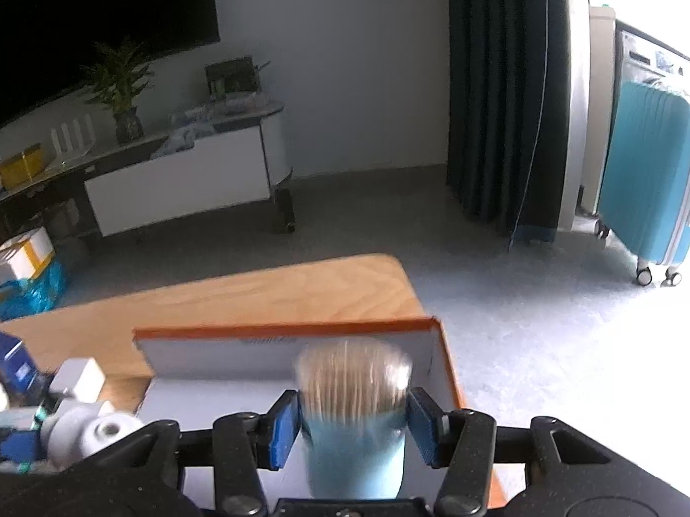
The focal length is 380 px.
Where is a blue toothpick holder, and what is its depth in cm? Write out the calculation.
Pixel: (354, 447)
Edges: (304, 419), (405, 419)
Span in the image = 405 - 304 = 101 px
Real span ≈ 3.0 cm
Distance from the camera = focal length · real span / span in the image = 380 · 3.0 / 101 = 11.3 cm
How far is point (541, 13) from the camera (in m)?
0.658
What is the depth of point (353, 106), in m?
1.349
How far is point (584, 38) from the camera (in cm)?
74.1
